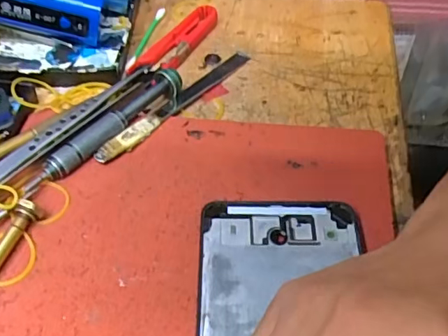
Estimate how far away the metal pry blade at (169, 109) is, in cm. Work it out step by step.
Edge pixels: (97, 161), (246, 55)
Actual size ≈ 10.9 cm
Size in pixels = √((246 - 97)² + (161 - 55)²) = 183 px
Focal length ≈ 500 px
Distance = focal length × actual size / size in pixels = 500 × 10.9 / 183 = 29.8 cm
